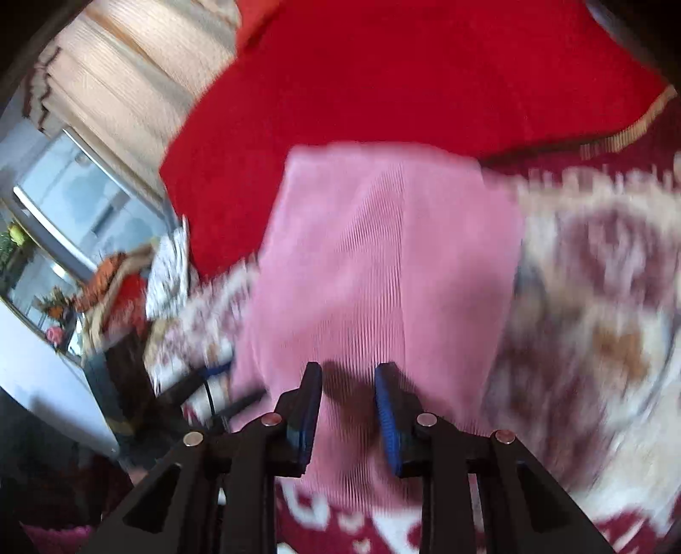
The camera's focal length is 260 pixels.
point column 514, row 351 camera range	5.7 inches
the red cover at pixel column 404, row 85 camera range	11.3 inches
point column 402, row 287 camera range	5.1 inches
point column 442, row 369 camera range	4.3 inches
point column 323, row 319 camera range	5.7 inches
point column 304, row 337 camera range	5.8 inches
